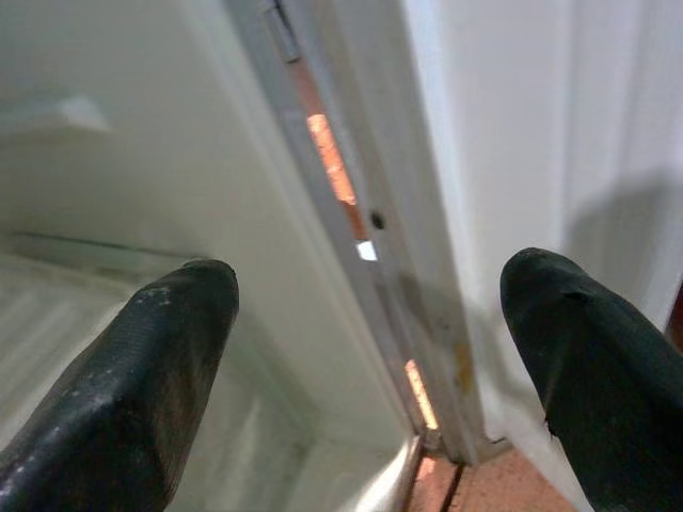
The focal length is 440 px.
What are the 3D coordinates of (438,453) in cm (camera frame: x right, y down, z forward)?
(8.2, 17.4, 37.8)

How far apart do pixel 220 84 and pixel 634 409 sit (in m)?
0.153

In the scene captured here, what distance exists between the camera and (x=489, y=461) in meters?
0.378

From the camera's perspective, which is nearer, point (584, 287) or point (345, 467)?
point (584, 287)

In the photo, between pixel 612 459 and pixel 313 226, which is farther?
pixel 313 226

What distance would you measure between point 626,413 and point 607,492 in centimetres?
1.5

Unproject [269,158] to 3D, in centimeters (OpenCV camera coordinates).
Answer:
(-3.1, -4.0, 17.8)

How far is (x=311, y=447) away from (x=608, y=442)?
1.111 feet

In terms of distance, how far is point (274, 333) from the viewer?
0.287m

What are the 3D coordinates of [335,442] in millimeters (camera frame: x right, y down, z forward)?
(-8, 159, 366)

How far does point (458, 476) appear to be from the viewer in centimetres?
37.4

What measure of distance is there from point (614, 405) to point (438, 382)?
0.241m

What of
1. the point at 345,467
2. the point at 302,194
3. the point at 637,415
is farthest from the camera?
the point at 345,467

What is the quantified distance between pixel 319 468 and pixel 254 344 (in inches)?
5.19

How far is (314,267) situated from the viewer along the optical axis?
223 mm

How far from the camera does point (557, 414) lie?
0.077 meters

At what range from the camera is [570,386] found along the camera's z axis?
2.90 inches

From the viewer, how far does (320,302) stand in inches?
9.69

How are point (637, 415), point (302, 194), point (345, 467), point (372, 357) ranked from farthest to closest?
point (345, 467) → point (372, 357) → point (302, 194) → point (637, 415)

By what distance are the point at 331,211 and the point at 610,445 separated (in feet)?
0.490

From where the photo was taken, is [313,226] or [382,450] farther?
[382,450]

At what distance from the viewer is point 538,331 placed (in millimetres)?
84

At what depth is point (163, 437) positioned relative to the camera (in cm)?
6.4
